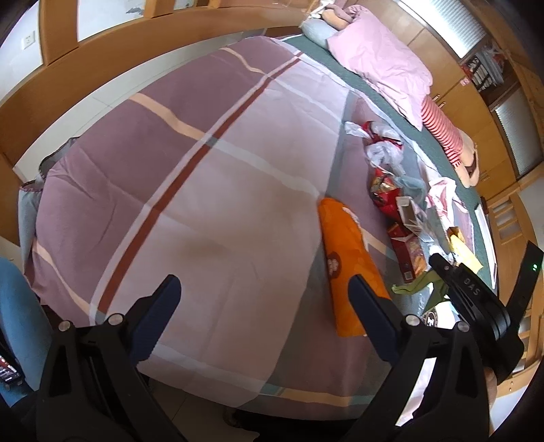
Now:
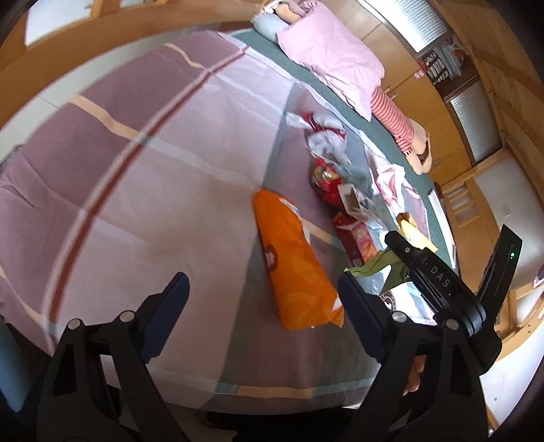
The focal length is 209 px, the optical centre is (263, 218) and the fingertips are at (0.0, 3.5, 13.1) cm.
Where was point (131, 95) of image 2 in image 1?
[194, 96]
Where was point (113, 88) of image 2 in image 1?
[175, 88]
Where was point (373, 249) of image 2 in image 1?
[424, 263]
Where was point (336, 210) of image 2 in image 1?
[392, 221]
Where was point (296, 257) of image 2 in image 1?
[358, 265]
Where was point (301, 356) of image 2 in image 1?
[347, 364]
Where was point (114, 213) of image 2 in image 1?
[179, 210]
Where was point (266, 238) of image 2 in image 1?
[330, 246]
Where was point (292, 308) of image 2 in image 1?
[350, 316]
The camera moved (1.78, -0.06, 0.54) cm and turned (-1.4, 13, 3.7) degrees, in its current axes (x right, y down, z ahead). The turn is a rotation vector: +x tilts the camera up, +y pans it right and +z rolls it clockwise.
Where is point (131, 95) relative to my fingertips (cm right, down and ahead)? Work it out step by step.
In image 1: (194, 96)
Lens distortion: too large to triangulate
Depth ≈ 18.5 cm
Right of the camera ≈ -16.2 cm
Down from the camera ≈ -15.2 cm
From the fingertips = (right, down, depth) - fingertips = (-16.2, -15.2, 18.5) - (0.0, 3.5, 13.1) = (-16.2, -18.7, 5.4) cm
If I closed now, would that point be between the fingertips? no
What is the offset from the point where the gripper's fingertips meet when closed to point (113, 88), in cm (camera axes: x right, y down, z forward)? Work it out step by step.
In image 1: (175, 88)
Lens distortion: too large to triangulate
Depth ≈ 16.6 cm
Right of the camera ≈ -18.2 cm
Down from the camera ≈ -15.8 cm
From the fingertips = (right, down, depth) - fingertips = (-18.2, -15.8, 16.6) - (0.0, 3.5, 13.1) = (-18.2, -19.3, 3.5) cm
If I closed now, would that point be between the fingertips? no
